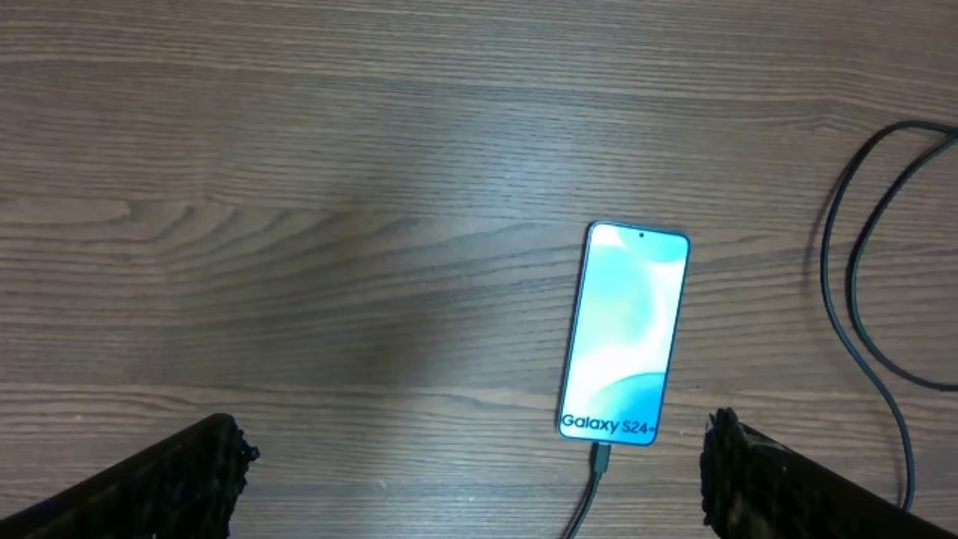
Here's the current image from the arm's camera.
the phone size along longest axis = 0.16 meters
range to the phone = 0.34 meters
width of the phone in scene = 0.08 meters
